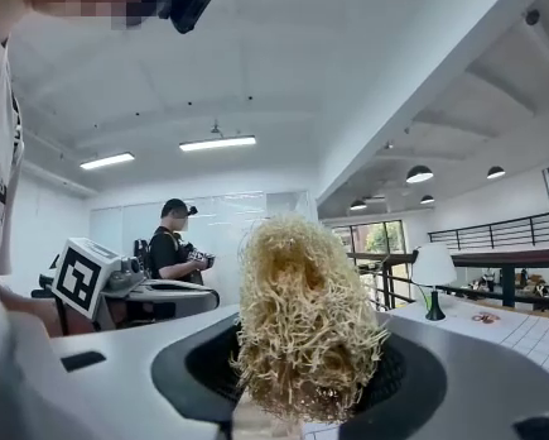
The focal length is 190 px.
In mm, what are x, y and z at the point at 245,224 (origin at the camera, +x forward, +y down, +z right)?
(3990, 92, -608)

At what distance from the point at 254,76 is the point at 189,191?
2600 mm

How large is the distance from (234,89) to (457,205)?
702.3 centimetres

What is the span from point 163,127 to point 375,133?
12.204ft

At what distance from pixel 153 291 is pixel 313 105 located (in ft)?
12.27

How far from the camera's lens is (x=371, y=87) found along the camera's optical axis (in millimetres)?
1497

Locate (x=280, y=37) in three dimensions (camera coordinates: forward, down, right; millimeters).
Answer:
(1910, -2371, 3)

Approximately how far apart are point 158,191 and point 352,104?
4.13m

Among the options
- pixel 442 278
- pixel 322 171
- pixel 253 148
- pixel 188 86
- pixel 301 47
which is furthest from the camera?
pixel 253 148

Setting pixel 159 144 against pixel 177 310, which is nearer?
pixel 177 310

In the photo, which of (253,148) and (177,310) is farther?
(253,148)

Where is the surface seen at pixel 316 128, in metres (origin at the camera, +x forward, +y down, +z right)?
(3.527, -1.842, 0.802)

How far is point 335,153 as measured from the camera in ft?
9.06

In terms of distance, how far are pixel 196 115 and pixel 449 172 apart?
7.28m

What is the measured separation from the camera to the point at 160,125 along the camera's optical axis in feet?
10.70

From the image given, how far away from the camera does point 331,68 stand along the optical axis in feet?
7.51

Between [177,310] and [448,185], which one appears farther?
[448,185]

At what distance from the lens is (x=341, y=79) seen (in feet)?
6.84

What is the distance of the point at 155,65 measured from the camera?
2113 millimetres

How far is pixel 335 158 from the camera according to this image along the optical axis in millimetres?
2783

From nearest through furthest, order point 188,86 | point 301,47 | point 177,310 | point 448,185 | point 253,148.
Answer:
point 177,310
point 301,47
point 188,86
point 253,148
point 448,185

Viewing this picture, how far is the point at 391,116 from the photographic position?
1.31m

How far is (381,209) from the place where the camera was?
5.71 meters
